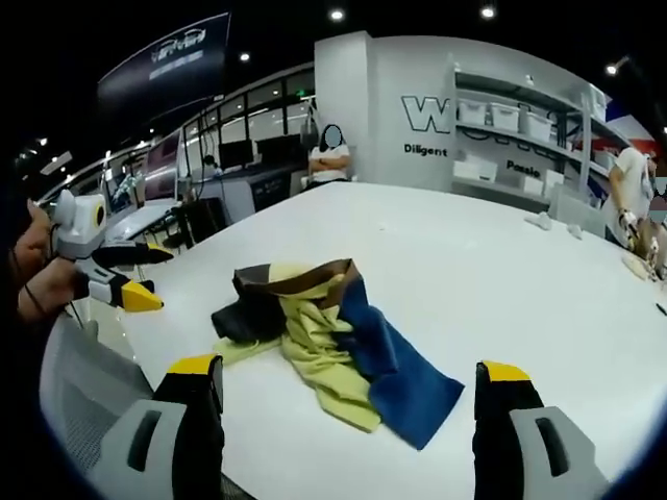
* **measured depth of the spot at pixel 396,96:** 81 inches
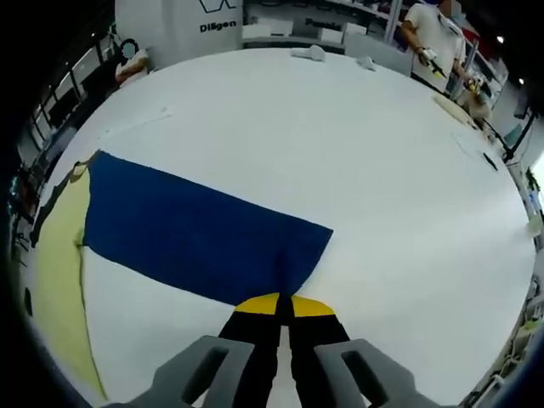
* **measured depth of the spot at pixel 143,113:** 11 inches
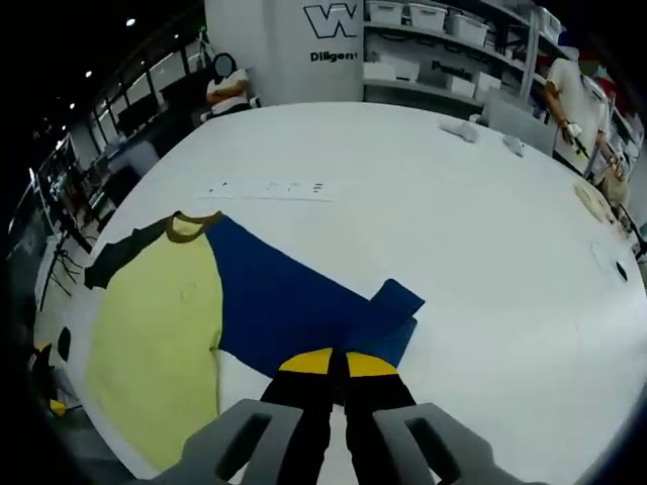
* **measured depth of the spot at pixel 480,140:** 20 inches
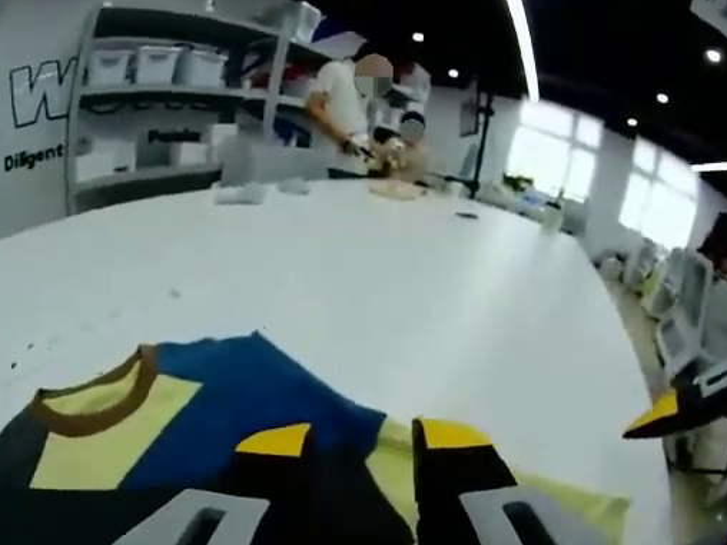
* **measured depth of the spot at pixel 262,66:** 94 inches
